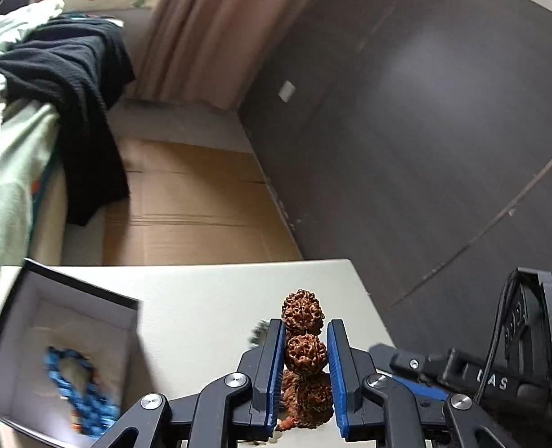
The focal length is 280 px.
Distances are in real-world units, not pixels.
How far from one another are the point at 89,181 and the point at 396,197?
2.731ft

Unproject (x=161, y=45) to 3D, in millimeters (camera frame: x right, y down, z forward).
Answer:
(-564, -867, 1045)

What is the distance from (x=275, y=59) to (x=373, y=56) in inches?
27.19

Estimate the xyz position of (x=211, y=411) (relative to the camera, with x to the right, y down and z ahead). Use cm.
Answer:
(-1.9, 4.9, 6.0)

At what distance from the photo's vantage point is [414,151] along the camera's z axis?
26.04 inches

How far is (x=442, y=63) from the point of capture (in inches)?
22.53

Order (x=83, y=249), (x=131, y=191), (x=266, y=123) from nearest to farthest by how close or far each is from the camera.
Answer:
(x=83, y=249), (x=131, y=191), (x=266, y=123)

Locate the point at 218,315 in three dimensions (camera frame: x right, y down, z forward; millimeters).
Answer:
(-56, 86, 251)

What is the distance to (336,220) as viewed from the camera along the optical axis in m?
0.895

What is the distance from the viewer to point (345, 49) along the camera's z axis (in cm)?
88.8

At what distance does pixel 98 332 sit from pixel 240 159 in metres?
1.191

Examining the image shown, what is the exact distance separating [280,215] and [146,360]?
3.180ft

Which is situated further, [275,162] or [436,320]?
[275,162]

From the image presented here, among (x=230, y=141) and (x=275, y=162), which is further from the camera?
(x=230, y=141)

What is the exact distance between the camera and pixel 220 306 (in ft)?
0.849

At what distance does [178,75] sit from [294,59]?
0.595m

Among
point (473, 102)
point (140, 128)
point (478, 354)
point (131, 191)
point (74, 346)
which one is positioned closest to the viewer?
point (74, 346)

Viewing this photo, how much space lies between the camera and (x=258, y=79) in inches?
56.06

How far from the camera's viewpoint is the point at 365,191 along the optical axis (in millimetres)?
801

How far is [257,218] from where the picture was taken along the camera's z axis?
106.8 centimetres

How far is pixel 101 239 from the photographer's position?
27.88 inches

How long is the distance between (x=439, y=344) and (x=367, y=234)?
0.379 m

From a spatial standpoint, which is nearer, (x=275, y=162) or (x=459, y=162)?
(x=459, y=162)
